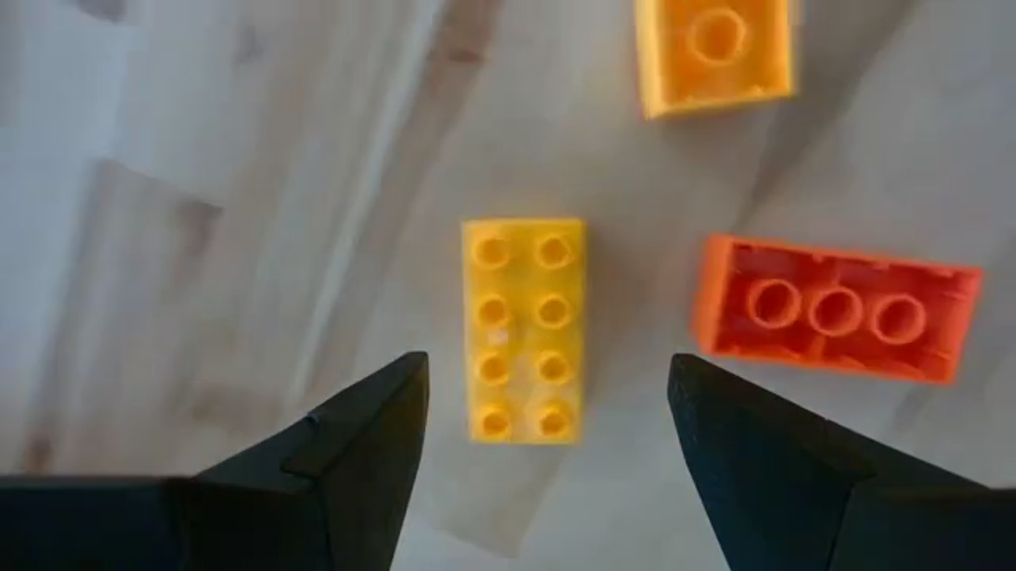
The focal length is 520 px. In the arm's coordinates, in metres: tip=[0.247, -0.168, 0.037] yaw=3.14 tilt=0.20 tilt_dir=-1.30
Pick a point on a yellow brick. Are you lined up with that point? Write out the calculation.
Yellow brick: at (524, 327)
Where the gripper would land: (555, 341)
Offset right in the picture ≈ -0.009 m
Offset up in the picture ≈ 0.004 m
Picture right, in the arm's axes = (cos(yaw), sin(yaw)) = (cos(3.14), sin(3.14)) = (-1.000, 0.002)
Picture up, in the arm's axes = (-sin(yaw), cos(yaw)) = (-0.002, -1.000)
Move = offset right × picture right + offset up × picture up = -0.009 × (-1.000, 0.002) + 0.004 × (-0.002, -1.000) = (0.009, -0.004) m
New position = tip + move = (0.247, -0.168) + (0.009, -0.004) = (0.256, -0.172) m
Distance to move = √(0.009² + (-0.004)²) = 0.010 m
Lined up (within 0.02 m)? 0.010 < 0.02, so yes
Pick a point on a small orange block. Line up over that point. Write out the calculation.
Small orange block: at (715, 53)
Where the gripper would land: (555, 341)
Offset right in the picture ≈ 0.039 m
Offset up in the picture ≈ 0.074 m
Picture right, in the arm's axes = (cos(yaw), sin(yaw)) = (cos(3.14), sin(3.14)) = (-1.000, 0.002)
Picture up, in the arm's axes = (-sin(yaw), cos(yaw)) = (-0.002, -1.000)
Move = offset right × picture right + offset up × picture up = 0.039 × (-1.000, 0.002) + 0.074 × (-0.002, -1.000) = (-0.039, -0.074) m
New position = tip + move = (0.247, -0.168) + (-0.039, -0.074) = (0.208, -0.242) m
Distance to move = √((-0.039)² + (-0.074)²) = 0.084 m
Already lined up (within 0.02 m)? 0.084 ≥ 0.02, so no
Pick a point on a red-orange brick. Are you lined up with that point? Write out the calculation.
Red-orange brick: at (834, 310)
Where the gripper would land: (555, 341)
Offset right in the picture ≈ 0.074 m
Offset up in the picture ≈ 0.009 m
Picture right, in the arm's axes = (cos(yaw), sin(yaw)) = (cos(3.14), sin(3.14)) = (-1.000, 0.002)
Picture up, in the arm's axes = (-sin(yaw), cos(yaw)) = (-0.002, -1.000)
Move = offset right × picture right + offset up × picture up = 0.074 × (-1.000, 0.002) + 0.009 × (-0.002, -1.000) = (-0.074, -0.009) m
New position = tip + move = (0.247, -0.168) + (-0.074, -0.009) = (0.173, -0.177) m
Distance to move = √((-0.074)² + (-0.009)²) = 0.075 m
Lined up (within 0.02 m)? 0.075 ≥ 0.02, so no
